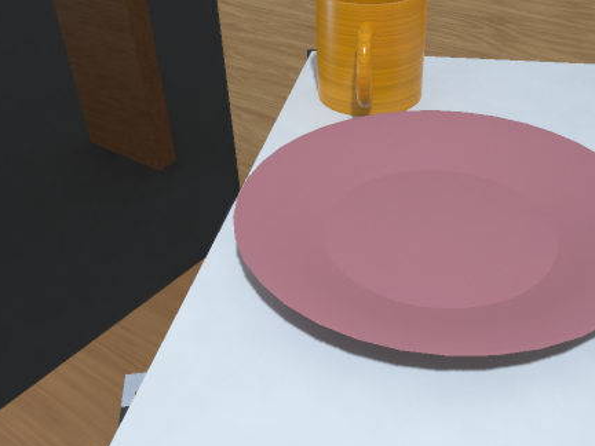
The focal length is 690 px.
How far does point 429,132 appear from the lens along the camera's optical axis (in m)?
0.456

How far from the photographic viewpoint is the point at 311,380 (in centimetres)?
30.7

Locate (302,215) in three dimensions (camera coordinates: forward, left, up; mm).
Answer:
(398, -3, 4)

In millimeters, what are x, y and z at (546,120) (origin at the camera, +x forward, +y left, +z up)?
(494, -180, 74)

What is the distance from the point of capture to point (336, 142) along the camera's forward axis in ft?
1.470

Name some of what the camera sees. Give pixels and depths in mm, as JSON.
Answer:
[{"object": "mug", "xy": [387, 33], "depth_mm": 475}, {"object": "plate", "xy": [448, 233], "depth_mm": 384}]

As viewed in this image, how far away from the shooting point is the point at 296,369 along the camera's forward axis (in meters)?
0.313

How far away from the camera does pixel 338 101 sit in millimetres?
514

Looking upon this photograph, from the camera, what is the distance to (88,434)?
0.958 metres

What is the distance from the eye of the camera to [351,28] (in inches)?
18.73

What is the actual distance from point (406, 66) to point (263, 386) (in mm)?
280

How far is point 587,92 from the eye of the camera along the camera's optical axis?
0.527 meters
